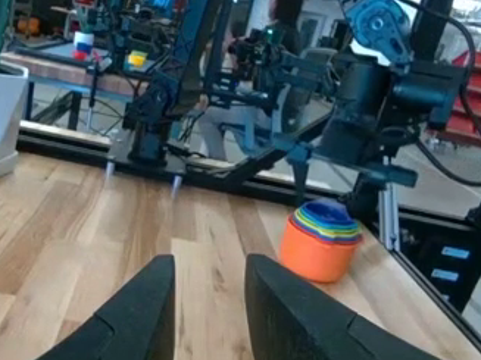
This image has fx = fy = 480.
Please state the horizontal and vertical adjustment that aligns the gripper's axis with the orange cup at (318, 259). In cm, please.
15 centimeters to the right, then 19 centimeters down
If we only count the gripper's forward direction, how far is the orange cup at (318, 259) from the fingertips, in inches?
15 inches
